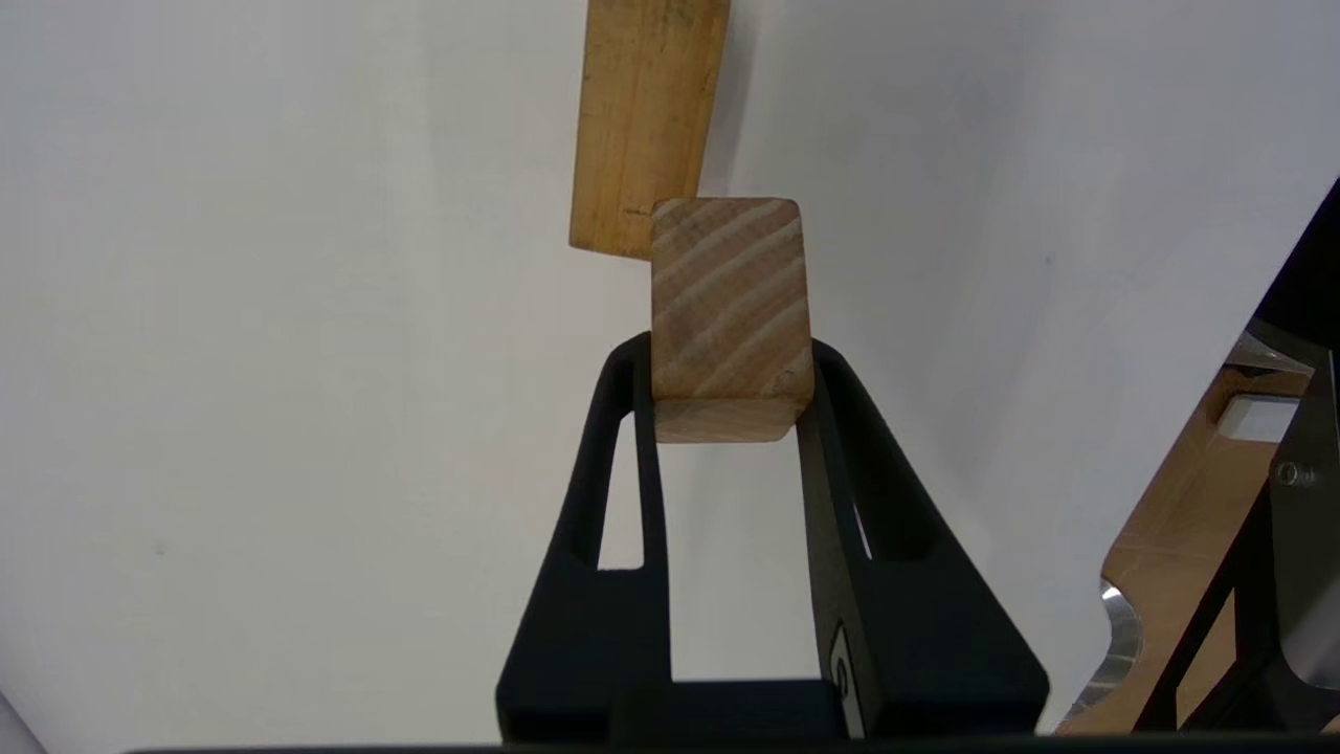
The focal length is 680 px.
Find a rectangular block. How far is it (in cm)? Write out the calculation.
Pixel: (733, 359)
Opposite edges: (652, 320), (808, 320)
Apparent span = 808 - 652 = 156 px
Real span ≈ 2.5 cm
Depth = focal length * real span / apparent span = 680 * 2.5 / 156 = 10.9 cm
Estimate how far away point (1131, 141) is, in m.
0.180
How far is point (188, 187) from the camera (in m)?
0.220
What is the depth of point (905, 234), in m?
0.200
